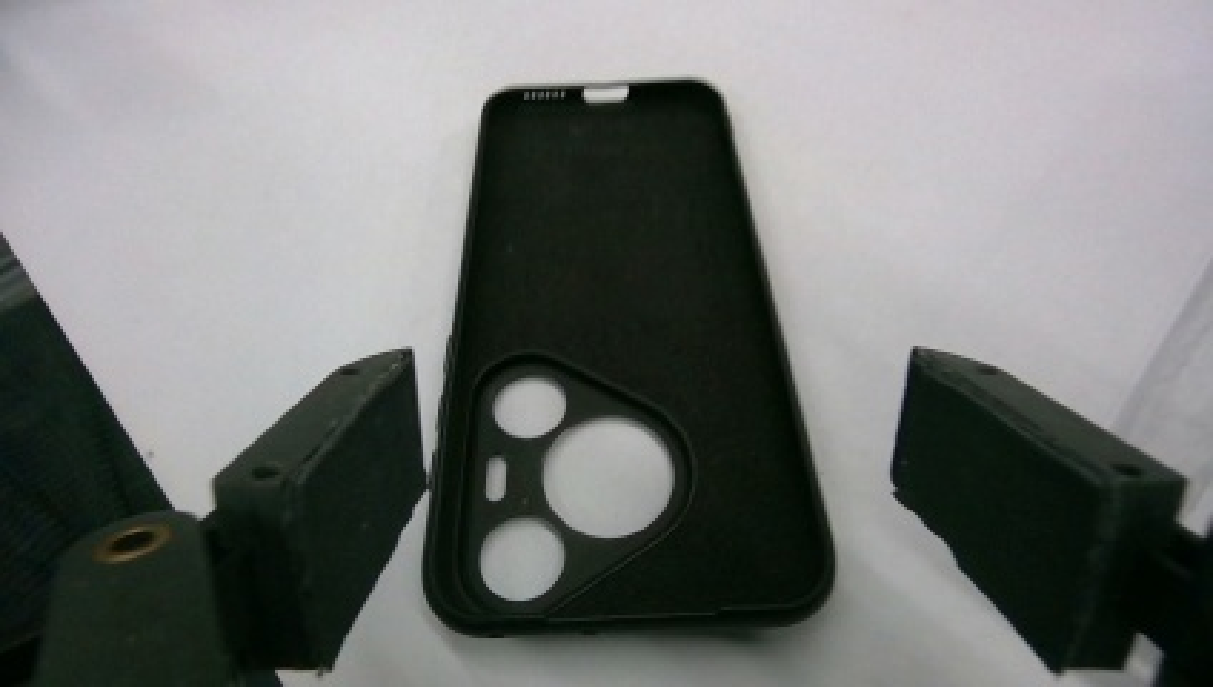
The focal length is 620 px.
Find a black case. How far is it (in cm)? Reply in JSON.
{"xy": [616, 307], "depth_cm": 16.5}
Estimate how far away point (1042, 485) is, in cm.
6.7
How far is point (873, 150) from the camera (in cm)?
19.4
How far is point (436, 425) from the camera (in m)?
0.147
